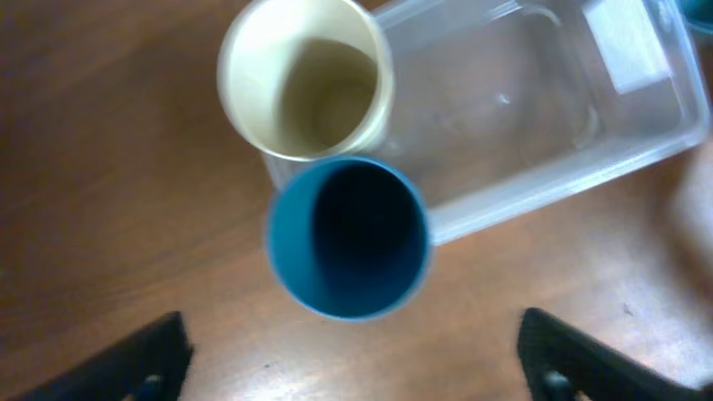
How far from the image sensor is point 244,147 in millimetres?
412

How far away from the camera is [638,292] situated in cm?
36.3

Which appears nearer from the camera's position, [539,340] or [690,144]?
[539,340]

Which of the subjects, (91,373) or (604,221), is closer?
(91,373)

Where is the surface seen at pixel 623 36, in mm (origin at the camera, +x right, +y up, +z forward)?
(219, 136, 295)

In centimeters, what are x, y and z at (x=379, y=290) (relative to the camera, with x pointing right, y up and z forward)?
(1.4, -5.7, 23.3)

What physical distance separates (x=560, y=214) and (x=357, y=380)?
0.288m

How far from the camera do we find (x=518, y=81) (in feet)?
1.194

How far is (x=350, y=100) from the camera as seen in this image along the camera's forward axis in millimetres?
364

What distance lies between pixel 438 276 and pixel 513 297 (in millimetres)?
81

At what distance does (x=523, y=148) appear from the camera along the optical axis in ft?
1.208

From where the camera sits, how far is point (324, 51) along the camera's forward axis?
266 millimetres

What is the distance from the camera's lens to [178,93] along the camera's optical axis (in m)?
0.419

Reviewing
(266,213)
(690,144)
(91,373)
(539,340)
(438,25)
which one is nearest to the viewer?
(91,373)

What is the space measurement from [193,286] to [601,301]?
45.5 centimetres

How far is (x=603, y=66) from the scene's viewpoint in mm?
333

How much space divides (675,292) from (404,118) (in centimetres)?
32.3

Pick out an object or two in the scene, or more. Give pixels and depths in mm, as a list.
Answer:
- cream cup [306,90]: 311 mm
- blue cup [348,236]: 352 mm
